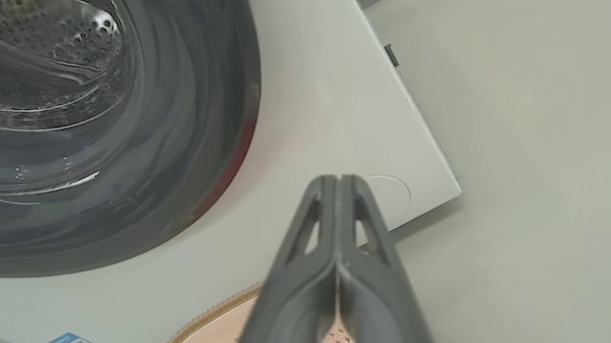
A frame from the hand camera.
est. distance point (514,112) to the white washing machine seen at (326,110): 13.2 inches.
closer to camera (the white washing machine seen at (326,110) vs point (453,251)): The white washing machine seen at (326,110).
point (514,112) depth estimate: 27.4 inches.
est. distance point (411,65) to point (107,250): 24.5 inches.
